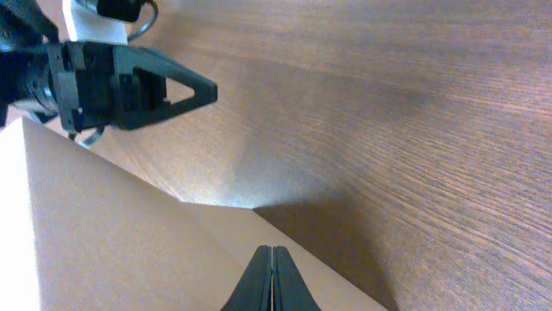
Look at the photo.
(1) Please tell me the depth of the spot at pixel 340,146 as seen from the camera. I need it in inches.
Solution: It's about 10.9 in away.
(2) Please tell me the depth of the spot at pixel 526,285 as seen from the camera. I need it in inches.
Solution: I'd say 6.7 in.
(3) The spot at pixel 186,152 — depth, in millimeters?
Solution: That's 471 mm.
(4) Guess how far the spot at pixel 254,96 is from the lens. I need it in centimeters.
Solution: That's 38.1 cm.
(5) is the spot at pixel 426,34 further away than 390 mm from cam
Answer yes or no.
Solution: no
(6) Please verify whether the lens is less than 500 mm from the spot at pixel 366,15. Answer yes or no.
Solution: yes
